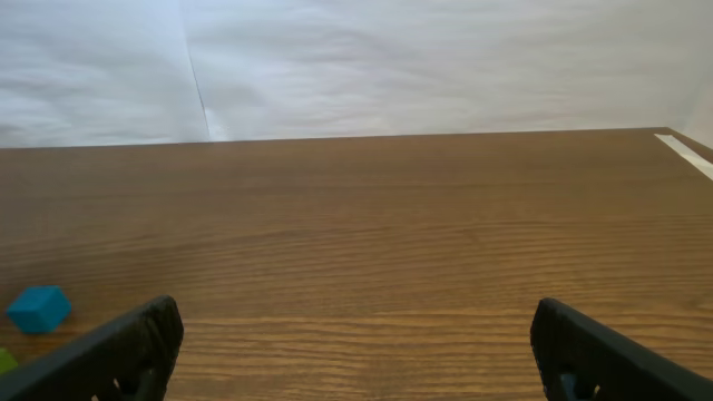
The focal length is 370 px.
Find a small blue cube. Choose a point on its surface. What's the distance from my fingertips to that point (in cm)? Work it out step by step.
Where the fingertips would meet: at (356, 316), depth ≈ 9.9 cm
Small blue cube: at (38, 311), depth ≈ 29.8 cm
Ahead = object depth - fingertip depth = 29.8 - 9.9 = 19.9 cm
Right of the fingertips ≈ -26.1 cm
Down from the fingertips ≈ 5.7 cm
Total distance = sqrt(ahead^2 + right^2 + down^2) = sqrt(19.9^2 + (-26.1)^2 + 5.7^2) = 33.3 cm
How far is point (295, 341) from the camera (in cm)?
29.5
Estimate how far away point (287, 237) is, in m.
0.413
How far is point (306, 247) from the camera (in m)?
0.397
